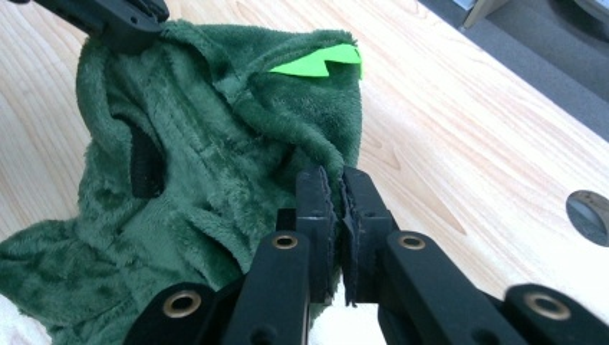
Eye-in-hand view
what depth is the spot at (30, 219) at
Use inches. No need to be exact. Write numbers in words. Nine inches
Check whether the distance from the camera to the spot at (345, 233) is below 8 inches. Yes
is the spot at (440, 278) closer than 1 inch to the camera No
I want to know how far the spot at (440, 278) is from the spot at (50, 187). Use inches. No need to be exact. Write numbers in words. Eleven inches
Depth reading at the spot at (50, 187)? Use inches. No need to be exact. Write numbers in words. Nine inches
